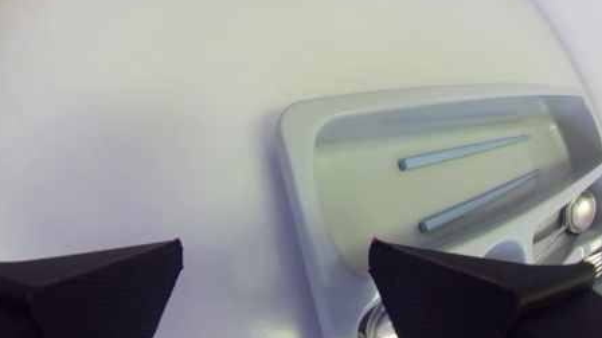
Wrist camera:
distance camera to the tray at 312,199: 5 inches
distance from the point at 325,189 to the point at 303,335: 3 inches
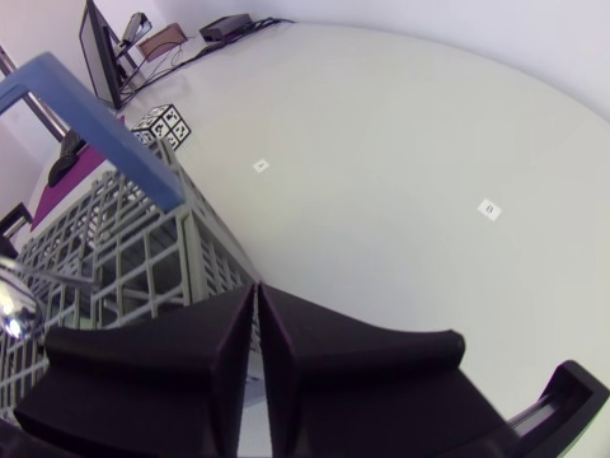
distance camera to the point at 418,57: 14 inches
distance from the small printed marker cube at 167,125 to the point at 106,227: 13 inches
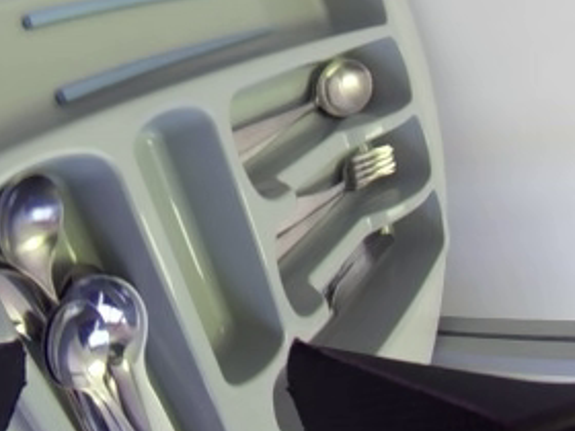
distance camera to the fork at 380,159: 15 inches
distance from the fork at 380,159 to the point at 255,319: 8 inches
